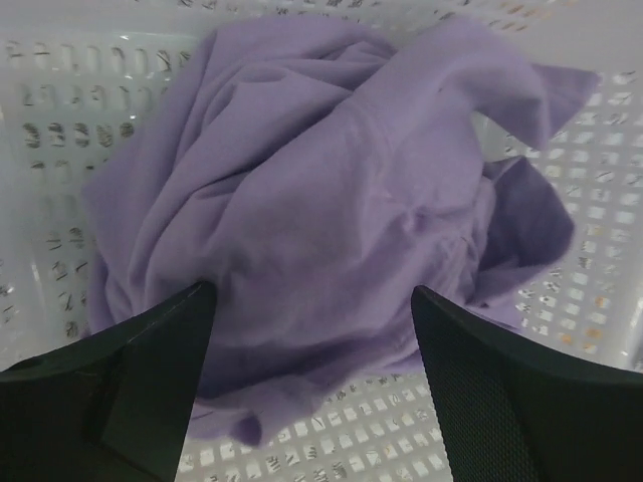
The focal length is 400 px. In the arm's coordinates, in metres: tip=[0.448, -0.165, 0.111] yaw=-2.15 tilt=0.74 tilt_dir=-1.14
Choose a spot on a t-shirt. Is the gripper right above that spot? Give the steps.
T-shirt: pixel (332, 191)
Spot straight below the gripper: (302, 286)
Error right in the picture ≈ 0.010 m
Error up in the picture ≈ 0.038 m
Picture right, in the arm's axes = (cos(yaw), sin(yaw)) = (cos(-2.15), sin(-2.15)) = (-0.547, -0.837)
Picture up, in the arm's axes = (-sin(yaw), cos(yaw)) = (0.837, -0.547)
Move = error right × picture right + error up × picture up = 0.010 × (-0.547, -0.837) + 0.038 × (0.837, -0.547) = (0.026, -0.029) m
New position = tip + move = (0.448, -0.165) + (0.026, -0.029) = (0.474, -0.194) m
Length of the move = √(0.026² + (-0.029)²) = 0.039 m
Lined up (within 0.02 m)? 0.039 ≥ 0.02, so no
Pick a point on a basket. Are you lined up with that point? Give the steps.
Basket: pixel (60, 121)
Spot straight below the gripper: (302, 286)
Error right in the picture ≈ -0.082 m
Error up in the picture ≈ 0.063 m
Picture right, in the arm's axes = (cos(yaw), sin(yaw)) = (cos(-2.15), sin(-2.15)) = (-0.547, -0.837)
Picture up, in the arm's axes = (-sin(yaw), cos(yaw)) = (0.837, -0.547)
Move = error right × picture right + error up × picture up = -0.082 × (-0.547, -0.837) + 0.063 × (0.837, -0.547) = (0.098, 0.034) m
New position = tip + move = (0.448, -0.165) + (0.098, 0.034) = (0.546, -0.131) m
Length of the move = √(0.098² + 0.034²) = 0.104 m
Lined up (within 0.02 m)? 0.104 ≥ 0.02, so no
